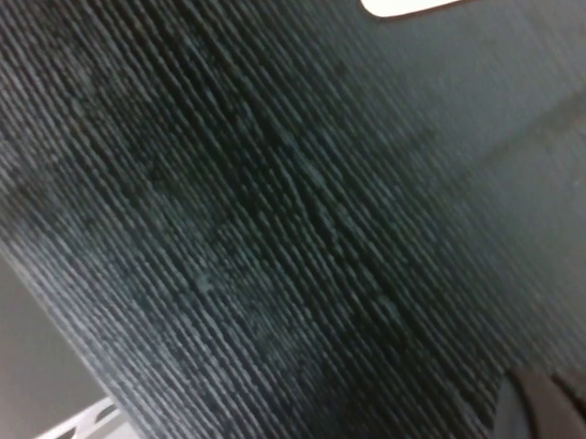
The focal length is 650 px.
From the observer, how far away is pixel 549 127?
321 mm

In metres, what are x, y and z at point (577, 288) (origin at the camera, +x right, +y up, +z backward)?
(0.140, -0.034, -0.321)

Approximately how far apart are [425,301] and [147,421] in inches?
5.73

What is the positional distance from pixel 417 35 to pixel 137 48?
132 mm

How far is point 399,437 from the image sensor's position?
31.5cm

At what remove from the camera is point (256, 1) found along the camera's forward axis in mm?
311

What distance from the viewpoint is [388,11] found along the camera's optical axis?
0.31 metres

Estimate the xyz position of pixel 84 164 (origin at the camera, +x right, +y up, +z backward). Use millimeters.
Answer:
(-98, 26, -306)

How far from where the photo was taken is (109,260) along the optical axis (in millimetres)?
306

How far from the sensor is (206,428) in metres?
0.31

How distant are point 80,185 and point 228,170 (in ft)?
0.23

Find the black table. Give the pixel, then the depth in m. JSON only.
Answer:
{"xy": [269, 250], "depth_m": 0.311}

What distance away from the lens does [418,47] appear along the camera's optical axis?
0.32m

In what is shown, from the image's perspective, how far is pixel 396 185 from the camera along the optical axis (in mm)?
315

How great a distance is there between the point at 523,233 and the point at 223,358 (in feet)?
0.52
